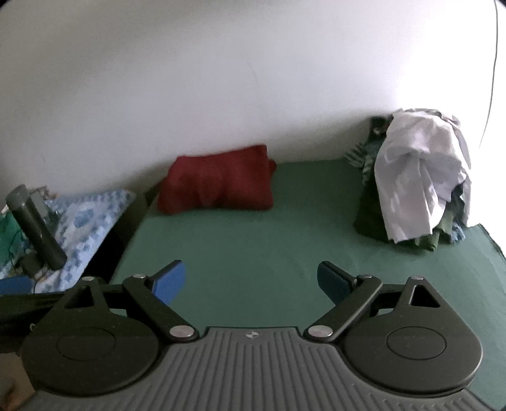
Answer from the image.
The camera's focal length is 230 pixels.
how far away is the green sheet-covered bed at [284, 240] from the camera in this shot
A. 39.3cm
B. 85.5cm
A.
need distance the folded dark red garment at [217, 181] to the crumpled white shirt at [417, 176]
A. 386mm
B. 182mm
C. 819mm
A.
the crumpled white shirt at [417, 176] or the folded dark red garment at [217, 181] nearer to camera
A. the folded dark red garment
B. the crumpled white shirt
B.
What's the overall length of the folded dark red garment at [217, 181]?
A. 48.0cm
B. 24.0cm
B.
